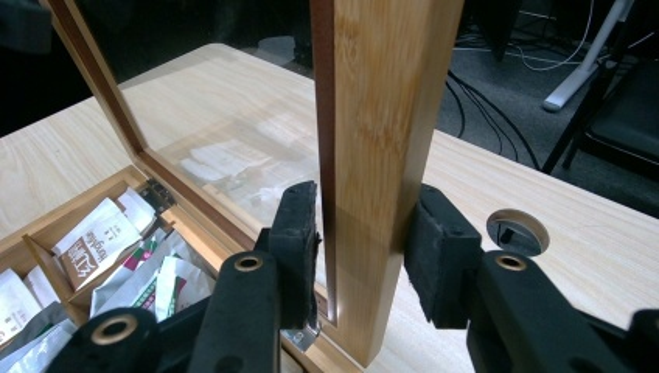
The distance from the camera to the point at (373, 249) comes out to 89 mm.
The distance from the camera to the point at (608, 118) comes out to 714 mm.
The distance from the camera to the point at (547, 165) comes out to 847 mm.
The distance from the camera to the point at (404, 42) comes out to 56 mm.
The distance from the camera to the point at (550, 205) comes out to 306 mm.
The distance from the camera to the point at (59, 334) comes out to 164 mm.
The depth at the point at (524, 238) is 288 mm.
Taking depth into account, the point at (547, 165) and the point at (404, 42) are 960 mm apart.
